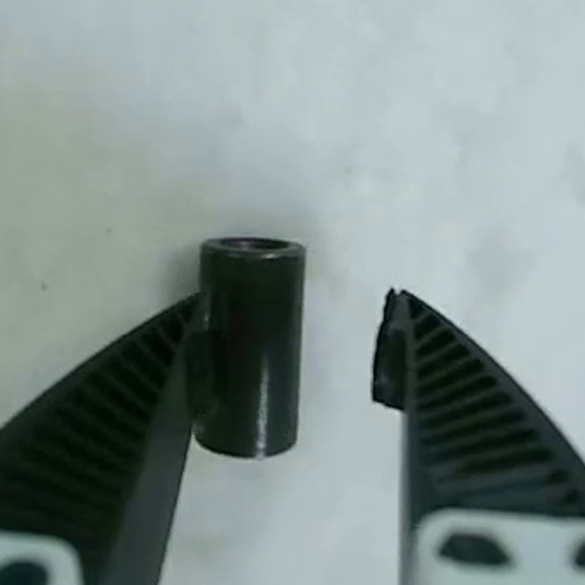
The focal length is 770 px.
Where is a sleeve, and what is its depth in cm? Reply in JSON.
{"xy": [252, 360], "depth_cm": 11.8}
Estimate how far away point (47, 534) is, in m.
0.080
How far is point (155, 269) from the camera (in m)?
0.137
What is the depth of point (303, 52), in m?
0.134
